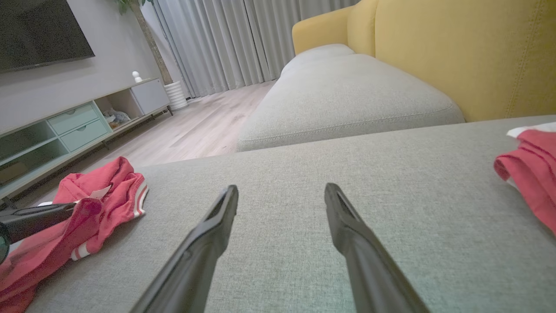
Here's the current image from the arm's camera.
What's the 3D distance the low cabinet near [65, 126] to the yellow backrest near [456, 52] (inches)? Format: JSON
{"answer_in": 96.7}
What's the depth to the yellow backrest near [456, 52] (inches)? Format: JSON
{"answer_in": 19.5}
How far is the low cabinet near [65, 126] from where the picture was taken (inches)? Format: JSON
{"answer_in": 66.0}
I need the depth offset of the spot at pixel [104, 203] relative to the spot at pixel [57, 244], please. [inches] Format: JSON
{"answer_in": 2.0}
Who's closer to the camera, the spot at pixel [419, 103] or the spot at pixel [265, 272]? Format: JSON
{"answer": "spot at pixel [265, 272]"}
